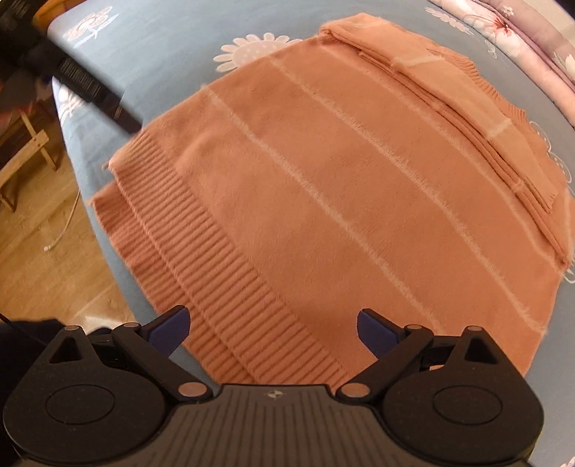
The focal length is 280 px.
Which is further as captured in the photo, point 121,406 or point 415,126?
point 415,126

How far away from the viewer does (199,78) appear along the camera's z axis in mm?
287

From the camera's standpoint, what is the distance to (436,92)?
271 mm

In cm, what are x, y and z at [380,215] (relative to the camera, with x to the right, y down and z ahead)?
(7.8, -1.6, 22.3)

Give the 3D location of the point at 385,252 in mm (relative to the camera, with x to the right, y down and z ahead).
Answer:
(78, 15, 211)

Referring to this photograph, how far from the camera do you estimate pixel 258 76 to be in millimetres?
276

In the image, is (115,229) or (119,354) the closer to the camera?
(119,354)

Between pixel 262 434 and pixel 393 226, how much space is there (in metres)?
0.21

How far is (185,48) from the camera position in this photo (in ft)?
1.03

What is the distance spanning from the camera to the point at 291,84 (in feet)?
0.90

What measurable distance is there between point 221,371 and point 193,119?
0.23m

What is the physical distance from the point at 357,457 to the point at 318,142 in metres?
0.24

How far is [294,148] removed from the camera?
0.24 metres

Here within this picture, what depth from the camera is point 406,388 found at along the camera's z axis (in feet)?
0.18

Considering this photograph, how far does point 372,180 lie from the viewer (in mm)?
235

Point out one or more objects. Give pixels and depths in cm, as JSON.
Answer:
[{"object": "folded sleeve", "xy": [469, 114], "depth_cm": 26.1}]

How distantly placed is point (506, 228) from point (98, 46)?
2.274ft

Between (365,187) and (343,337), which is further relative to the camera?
(365,187)
